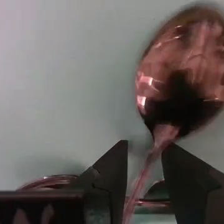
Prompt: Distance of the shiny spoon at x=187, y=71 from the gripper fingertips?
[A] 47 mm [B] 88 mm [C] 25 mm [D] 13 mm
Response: [A] 47 mm

